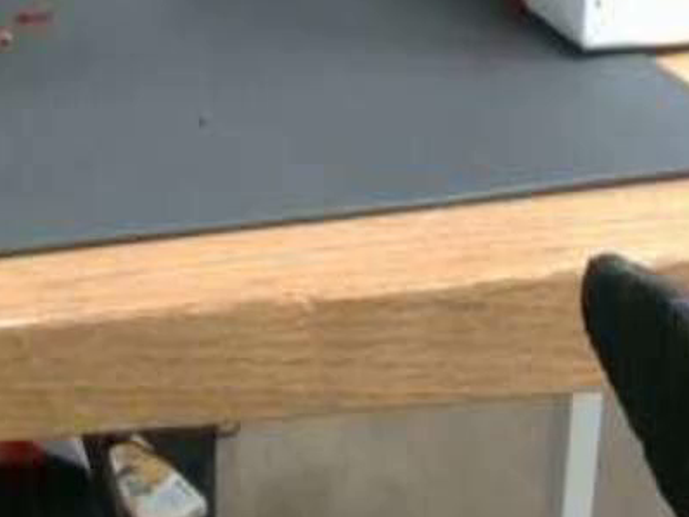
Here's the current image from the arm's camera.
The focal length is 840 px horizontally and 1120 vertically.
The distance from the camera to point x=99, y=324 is 15 cm.
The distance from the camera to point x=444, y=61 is 26 cm.
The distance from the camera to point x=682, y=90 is 23 cm.
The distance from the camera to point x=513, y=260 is 16 cm.
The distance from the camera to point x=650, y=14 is 26 cm.
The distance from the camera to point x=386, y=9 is 32 cm.
